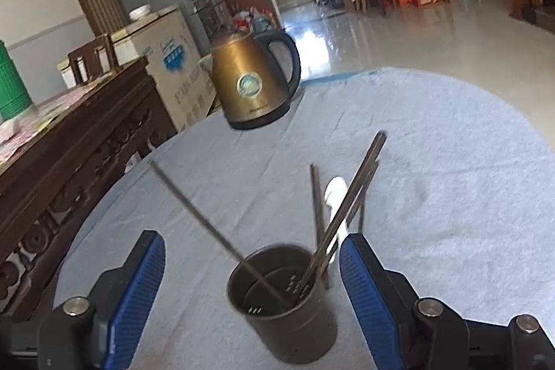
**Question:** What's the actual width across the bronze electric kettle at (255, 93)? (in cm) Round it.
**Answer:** My estimate is 21 centimeters.

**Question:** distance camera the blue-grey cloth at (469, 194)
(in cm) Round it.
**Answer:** It's roughly 39 centimeters from the lens.

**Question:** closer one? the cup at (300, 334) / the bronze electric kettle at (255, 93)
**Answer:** The cup is closest.

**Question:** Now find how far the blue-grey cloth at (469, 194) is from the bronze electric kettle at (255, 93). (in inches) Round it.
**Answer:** 19 inches or so.

